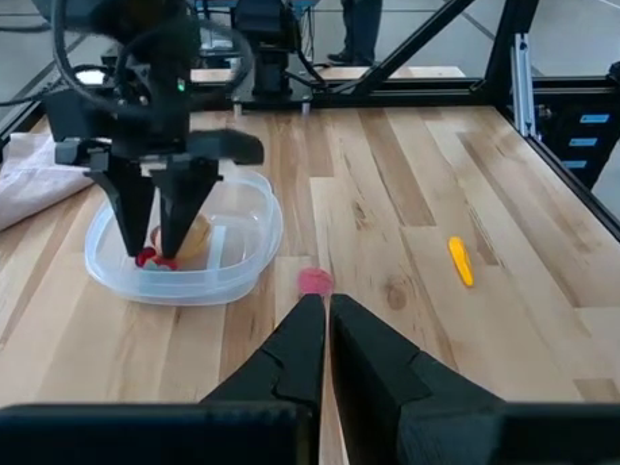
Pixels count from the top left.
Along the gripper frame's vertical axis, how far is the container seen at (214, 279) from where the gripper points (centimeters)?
Shift 10.7 cm down.
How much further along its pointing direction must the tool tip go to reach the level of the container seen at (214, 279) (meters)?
0.252 m or so.
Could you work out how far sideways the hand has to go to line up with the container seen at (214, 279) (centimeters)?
Approximately 8.1 cm left.
